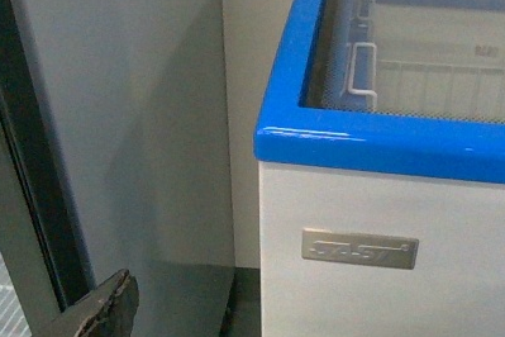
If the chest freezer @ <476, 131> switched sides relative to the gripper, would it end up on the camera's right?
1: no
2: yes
1: no
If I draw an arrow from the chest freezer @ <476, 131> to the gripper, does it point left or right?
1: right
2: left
2: left
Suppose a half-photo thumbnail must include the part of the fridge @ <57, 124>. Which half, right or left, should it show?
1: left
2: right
1: left
